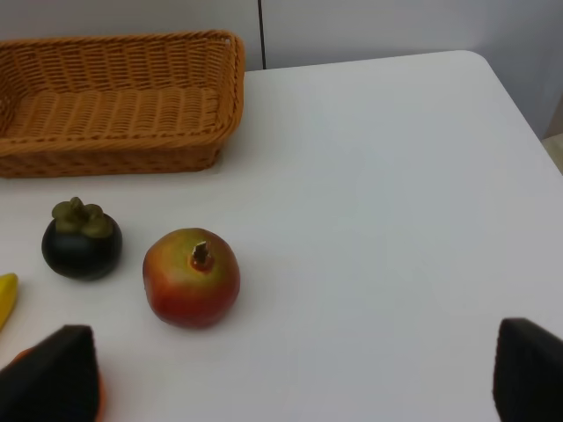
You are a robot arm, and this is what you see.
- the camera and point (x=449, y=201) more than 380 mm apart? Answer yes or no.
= Yes
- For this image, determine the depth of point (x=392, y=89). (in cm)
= 62.0
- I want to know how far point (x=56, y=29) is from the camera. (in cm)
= 66.3
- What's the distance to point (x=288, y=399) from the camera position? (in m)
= 0.378
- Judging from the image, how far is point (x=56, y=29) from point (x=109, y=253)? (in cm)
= 36.7
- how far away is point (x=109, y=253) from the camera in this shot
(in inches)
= 17.5
